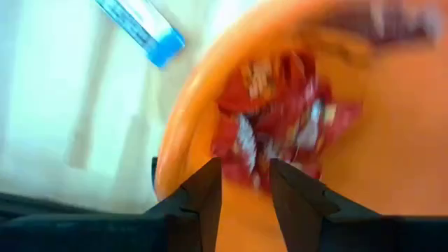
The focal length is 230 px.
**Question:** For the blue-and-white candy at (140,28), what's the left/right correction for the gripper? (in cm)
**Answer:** Best guess: 7.7 centimetres left.

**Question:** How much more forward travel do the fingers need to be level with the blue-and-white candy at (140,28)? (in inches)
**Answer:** Roughly 3.8 inches ahead of the tips.

